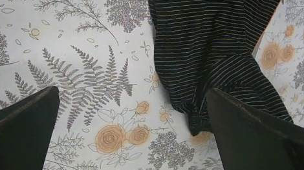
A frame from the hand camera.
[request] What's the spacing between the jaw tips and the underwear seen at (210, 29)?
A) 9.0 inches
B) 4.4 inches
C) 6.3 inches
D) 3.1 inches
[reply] A
